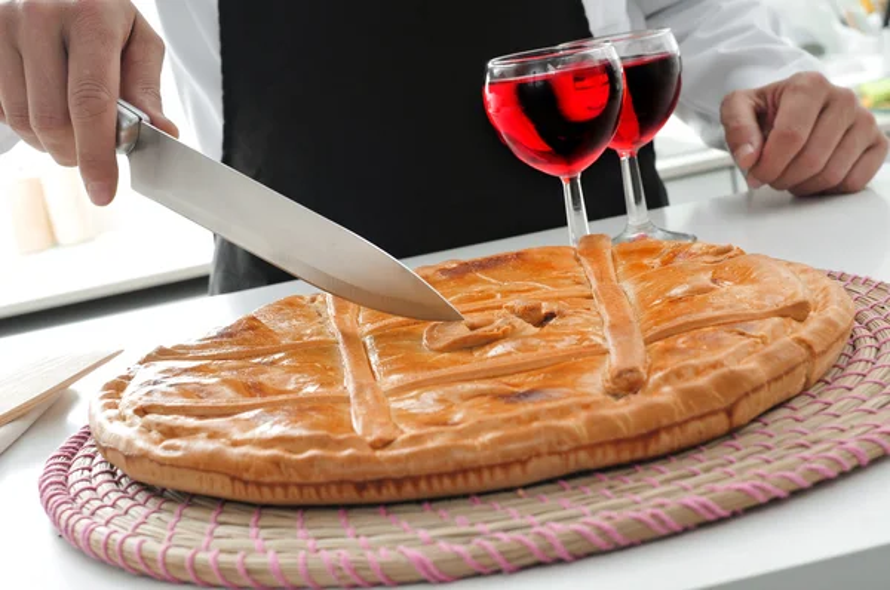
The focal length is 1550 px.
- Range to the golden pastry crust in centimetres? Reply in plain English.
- That's 72.8 cm.
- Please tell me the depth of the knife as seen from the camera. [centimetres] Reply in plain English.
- The depth is 83.3 cm.
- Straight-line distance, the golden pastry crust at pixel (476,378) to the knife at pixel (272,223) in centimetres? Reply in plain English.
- 16.9 cm or so.
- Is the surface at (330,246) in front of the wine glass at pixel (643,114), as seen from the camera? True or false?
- True.
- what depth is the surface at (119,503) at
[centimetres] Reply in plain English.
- About 71.5 cm.
